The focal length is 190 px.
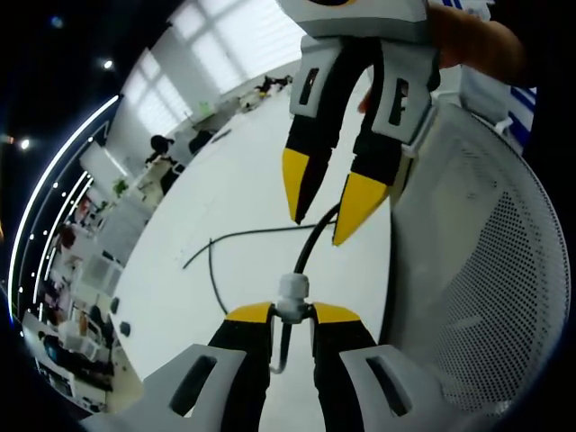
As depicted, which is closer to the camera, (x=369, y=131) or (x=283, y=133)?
(x=369, y=131)

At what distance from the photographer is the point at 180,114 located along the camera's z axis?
2.409m

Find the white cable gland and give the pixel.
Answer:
(292, 292)

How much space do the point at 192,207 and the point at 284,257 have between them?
52.2 centimetres

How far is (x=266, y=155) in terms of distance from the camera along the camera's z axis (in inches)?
26.76

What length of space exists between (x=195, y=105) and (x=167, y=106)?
63.1 cm

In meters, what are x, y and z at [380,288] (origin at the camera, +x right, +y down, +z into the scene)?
(0.142, 0.113, 0.264)

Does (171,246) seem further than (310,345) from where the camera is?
Yes

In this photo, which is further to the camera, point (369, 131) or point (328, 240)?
point (328, 240)

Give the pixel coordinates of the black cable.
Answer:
(262, 232)

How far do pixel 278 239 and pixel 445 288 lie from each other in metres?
0.331

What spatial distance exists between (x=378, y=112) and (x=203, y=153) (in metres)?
1.269

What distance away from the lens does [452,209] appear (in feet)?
0.545

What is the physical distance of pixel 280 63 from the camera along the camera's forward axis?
1662 mm

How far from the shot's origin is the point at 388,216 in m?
0.332

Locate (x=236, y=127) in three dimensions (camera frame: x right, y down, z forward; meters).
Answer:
(-0.369, -0.609, 1.157)

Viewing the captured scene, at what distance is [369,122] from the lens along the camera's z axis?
7.5 centimetres

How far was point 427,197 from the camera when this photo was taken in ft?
0.723

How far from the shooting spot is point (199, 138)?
135.1 centimetres
